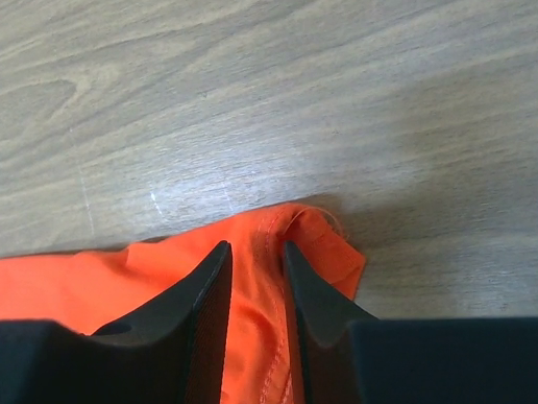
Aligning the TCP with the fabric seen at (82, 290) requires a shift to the left.
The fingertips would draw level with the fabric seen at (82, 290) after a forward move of 1.9 cm.
